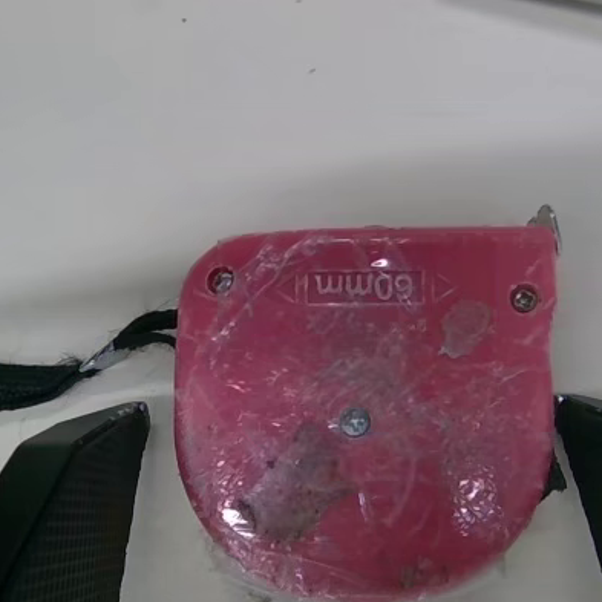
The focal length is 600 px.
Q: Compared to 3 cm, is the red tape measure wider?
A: Yes.
